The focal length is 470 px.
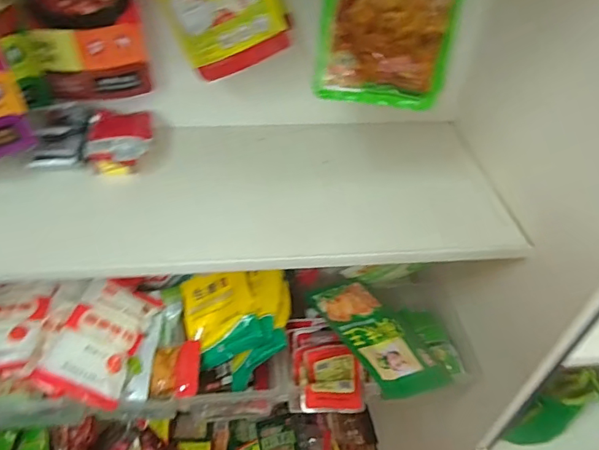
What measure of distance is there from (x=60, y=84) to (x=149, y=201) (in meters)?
0.195

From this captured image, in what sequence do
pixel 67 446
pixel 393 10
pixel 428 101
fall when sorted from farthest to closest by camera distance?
pixel 67 446 > pixel 428 101 > pixel 393 10

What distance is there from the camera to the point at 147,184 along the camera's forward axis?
0.665 metres

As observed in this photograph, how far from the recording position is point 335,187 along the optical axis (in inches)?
28.31

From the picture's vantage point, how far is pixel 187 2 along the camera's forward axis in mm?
551

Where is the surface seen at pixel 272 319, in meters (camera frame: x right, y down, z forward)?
(-0.040, 0.139, 0.691)

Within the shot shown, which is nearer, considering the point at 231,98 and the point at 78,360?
the point at 78,360

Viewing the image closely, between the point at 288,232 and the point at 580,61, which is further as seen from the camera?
the point at 288,232

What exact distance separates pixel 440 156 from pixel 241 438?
96.8cm

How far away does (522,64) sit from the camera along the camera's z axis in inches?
23.64

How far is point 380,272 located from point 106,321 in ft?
1.497

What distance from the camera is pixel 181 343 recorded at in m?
0.728

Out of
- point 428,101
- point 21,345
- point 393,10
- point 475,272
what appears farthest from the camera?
point 475,272

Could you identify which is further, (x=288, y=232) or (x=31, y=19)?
(x=288, y=232)

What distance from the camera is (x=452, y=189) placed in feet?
2.231

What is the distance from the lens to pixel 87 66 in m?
0.608

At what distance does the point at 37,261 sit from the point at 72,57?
0.870ft

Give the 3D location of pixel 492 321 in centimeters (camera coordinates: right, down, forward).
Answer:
(28.2, 14.2, 70.3)

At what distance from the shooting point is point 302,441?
1.244 metres

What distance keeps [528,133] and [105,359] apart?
2.112ft

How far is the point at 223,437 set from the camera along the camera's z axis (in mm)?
1317

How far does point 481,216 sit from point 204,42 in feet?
1.408

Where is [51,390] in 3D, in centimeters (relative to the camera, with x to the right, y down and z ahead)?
(-34.1, 22.7, 63.3)
